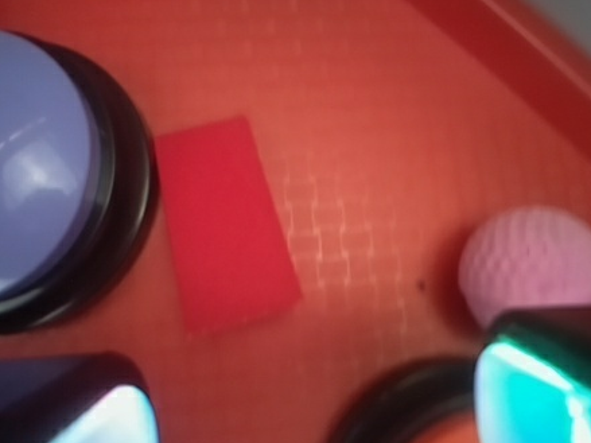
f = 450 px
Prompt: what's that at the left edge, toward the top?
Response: a blue-purple dome with a black rim

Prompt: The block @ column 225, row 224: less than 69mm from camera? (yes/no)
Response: No

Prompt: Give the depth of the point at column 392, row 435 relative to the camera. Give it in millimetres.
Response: 110

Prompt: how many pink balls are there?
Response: one

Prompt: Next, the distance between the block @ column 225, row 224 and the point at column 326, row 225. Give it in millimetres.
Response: 33

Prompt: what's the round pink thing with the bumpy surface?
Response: a pink dimpled ball

